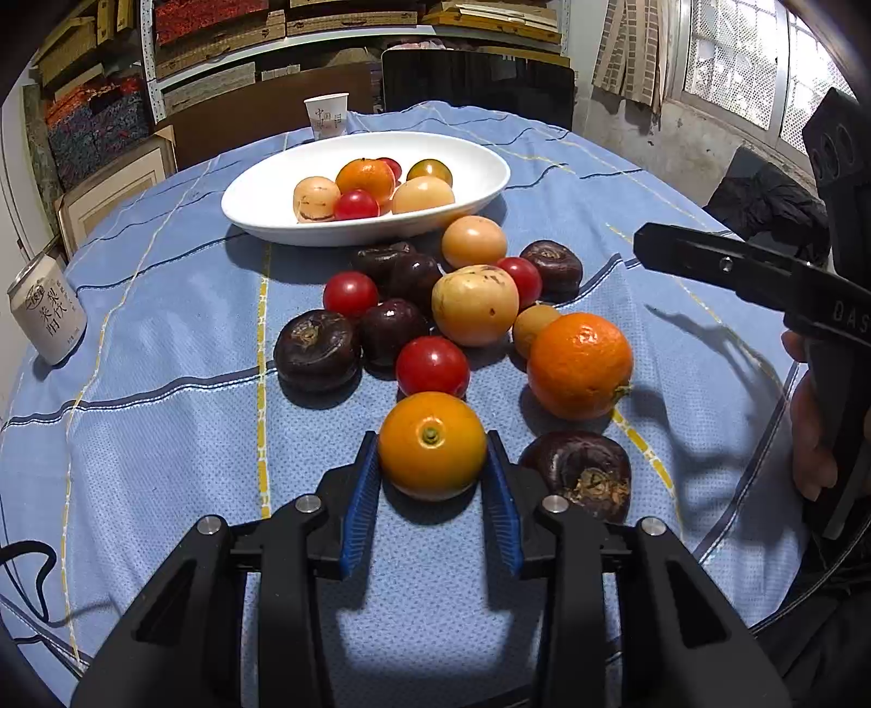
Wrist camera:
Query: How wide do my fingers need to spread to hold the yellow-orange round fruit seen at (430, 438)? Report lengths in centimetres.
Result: It measures about 3.5 centimetres.
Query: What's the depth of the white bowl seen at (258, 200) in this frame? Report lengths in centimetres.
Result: I'd say 25.5 centimetres.
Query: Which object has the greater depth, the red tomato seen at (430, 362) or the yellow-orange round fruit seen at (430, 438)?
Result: It's the red tomato.
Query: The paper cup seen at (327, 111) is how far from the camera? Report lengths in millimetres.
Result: The paper cup seen at (327, 111) sits about 396 millimetres away.
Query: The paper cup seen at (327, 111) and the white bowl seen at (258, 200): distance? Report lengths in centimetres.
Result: Around 27.4 centimetres, point to point.
